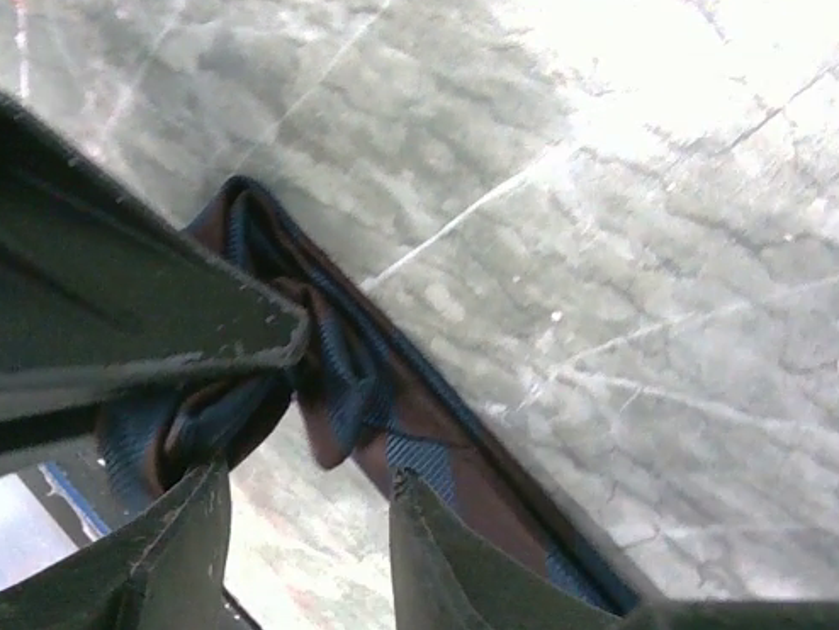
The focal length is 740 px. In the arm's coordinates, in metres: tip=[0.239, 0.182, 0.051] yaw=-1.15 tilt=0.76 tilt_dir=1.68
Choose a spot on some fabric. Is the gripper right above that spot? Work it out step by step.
Fabric: pixel (388, 416)
Spot straight below the gripper: (414, 400)
Gap right in the image ≈ -0.006 m
Gap up in the image ≈ -0.007 m
Image right, in the arm's axes = (cos(yaw), sin(yaw)) = (cos(-1.15), sin(-1.15)) = (0.408, -0.913)
Image up, in the arm's axes = (-sin(yaw), cos(yaw)) = (0.913, 0.408)
Move = gap right * image right + gap up * image up = -0.006 * (0.408, -0.913) + (-0.007) * (0.913, 0.408) = (-0.009, 0.003) m
Goal = tip + move = (0.239, 0.182) + (-0.009, 0.003) = (0.230, 0.185) m
Distance to move = sqrt((-0.009)^2 + 0.003^2) = 0.009 m
Lined up (within 0.02 m)? 0.009 < 0.02, so yes
